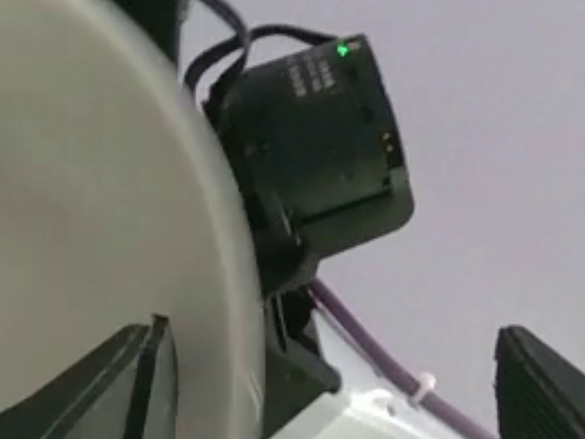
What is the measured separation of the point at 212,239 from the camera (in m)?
0.16

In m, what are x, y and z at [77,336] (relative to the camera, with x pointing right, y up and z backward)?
(-0.039, -0.021, -0.180)

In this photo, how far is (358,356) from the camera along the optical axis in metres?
0.41

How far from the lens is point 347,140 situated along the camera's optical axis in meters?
0.33

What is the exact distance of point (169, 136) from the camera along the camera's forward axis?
16.5cm

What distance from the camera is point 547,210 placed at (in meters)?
0.89

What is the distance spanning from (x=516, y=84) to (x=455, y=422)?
492mm

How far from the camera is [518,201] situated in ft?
2.90

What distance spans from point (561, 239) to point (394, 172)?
60.0 cm

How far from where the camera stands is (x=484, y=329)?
901mm

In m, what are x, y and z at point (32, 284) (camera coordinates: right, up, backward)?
(-0.047, -0.012, -0.179)

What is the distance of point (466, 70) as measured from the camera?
86.0 centimetres

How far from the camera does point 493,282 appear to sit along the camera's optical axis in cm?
89.4

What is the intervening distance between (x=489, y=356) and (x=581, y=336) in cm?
9.3

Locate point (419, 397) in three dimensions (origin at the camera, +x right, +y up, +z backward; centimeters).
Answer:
(5.8, -8.0, -43.5)
